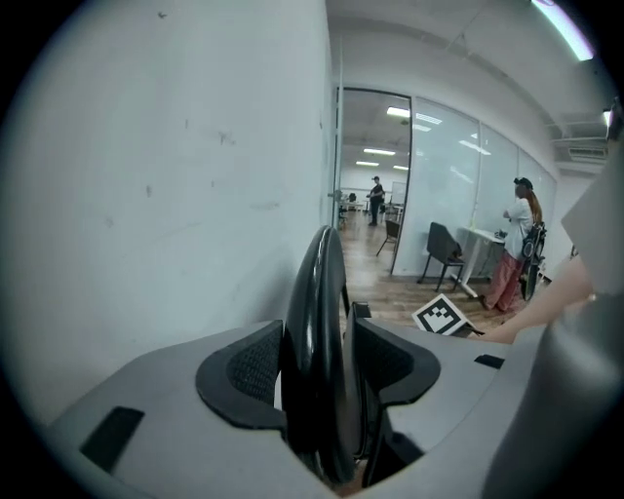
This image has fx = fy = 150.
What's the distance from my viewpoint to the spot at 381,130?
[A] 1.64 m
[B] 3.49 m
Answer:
[B]
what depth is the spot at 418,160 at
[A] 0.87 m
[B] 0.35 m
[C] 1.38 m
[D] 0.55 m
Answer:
[C]
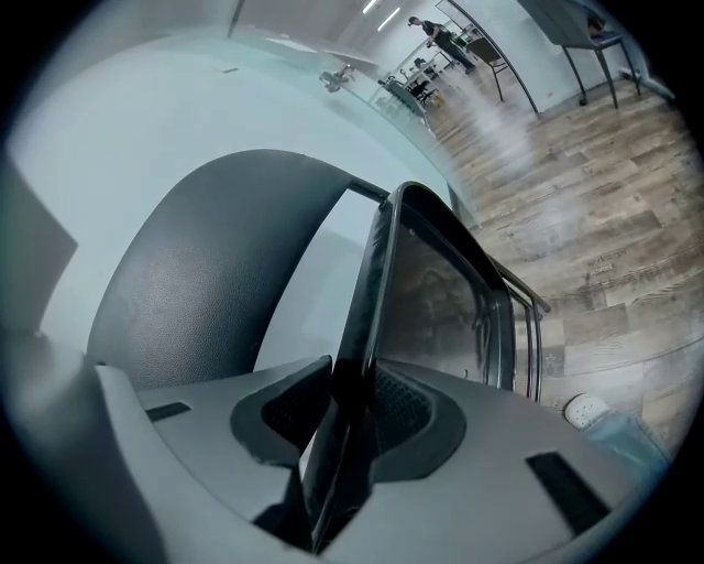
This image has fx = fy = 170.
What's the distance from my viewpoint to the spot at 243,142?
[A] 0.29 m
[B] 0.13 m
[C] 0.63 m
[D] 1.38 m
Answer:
[A]
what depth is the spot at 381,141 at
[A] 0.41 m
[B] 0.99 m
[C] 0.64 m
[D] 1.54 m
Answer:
[C]
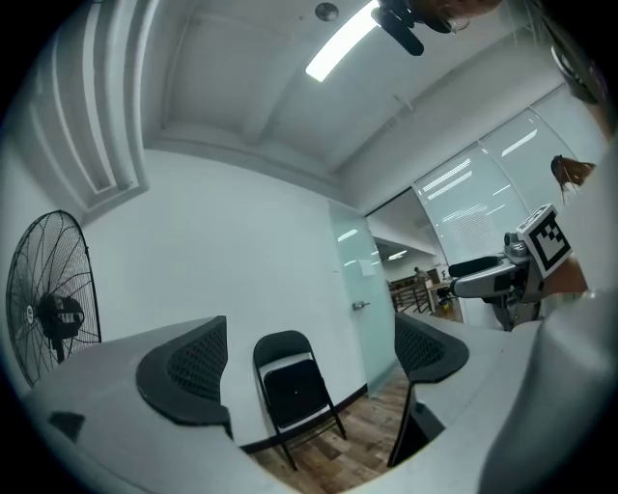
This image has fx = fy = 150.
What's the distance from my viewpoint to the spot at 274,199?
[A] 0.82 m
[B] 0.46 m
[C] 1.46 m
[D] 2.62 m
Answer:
[C]
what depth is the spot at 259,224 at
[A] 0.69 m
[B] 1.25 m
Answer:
[B]
